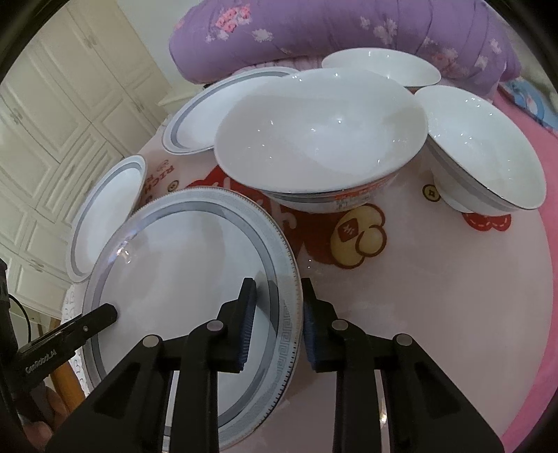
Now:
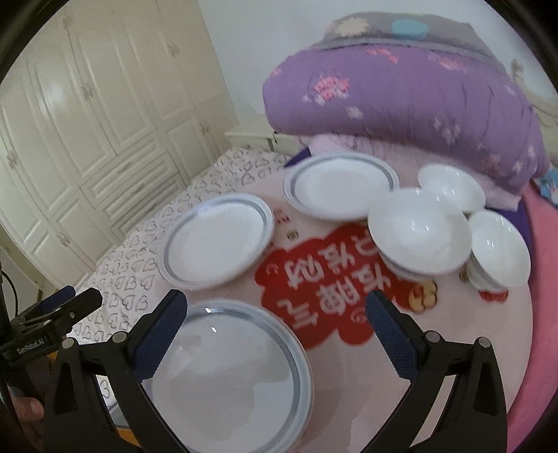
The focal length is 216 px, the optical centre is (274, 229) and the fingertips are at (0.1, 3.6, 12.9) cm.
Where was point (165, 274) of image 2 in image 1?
[70, 271]
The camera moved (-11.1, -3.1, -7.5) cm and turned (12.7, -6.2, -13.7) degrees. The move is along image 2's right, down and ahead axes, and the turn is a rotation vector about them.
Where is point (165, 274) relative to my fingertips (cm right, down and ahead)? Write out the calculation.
Same point in image 1: (70, 271)
Lens distortion: too large to triangulate
Depth: about 29.6 cm
Right of the camera: about -16.7 cm
Down from the camera: about 6.8 cm
Offset = (right, down, depth) - fingertips = (-16.7, 6.8, 29.6) - (0.1, 3.6, 12.9) = (-16.8, 3.2, 16.7) cm
Between the fingers? no
